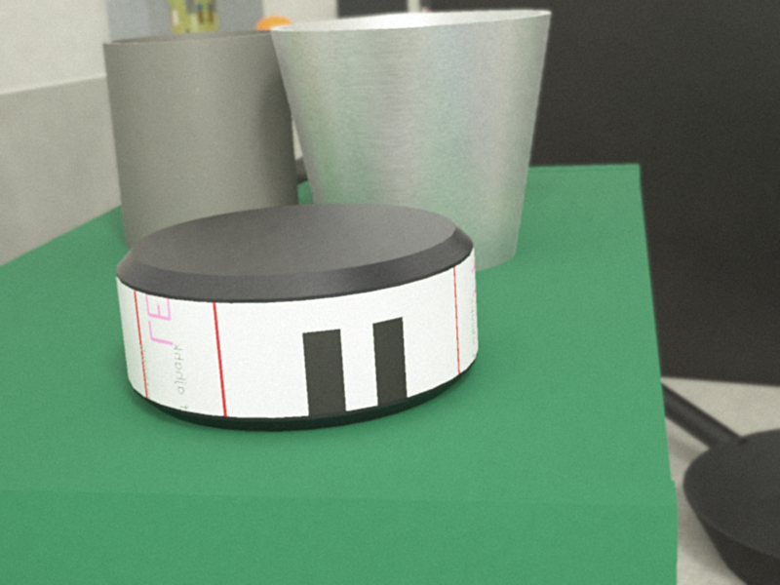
distance from camera to the spot at <73, 526> = 24 centimeters
lens-to-spot at <125, 326> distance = 28 centimeters
the spot at <760, 151> range from camera = 108 centimeters
the spot at <337, 34> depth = 35 centimeters
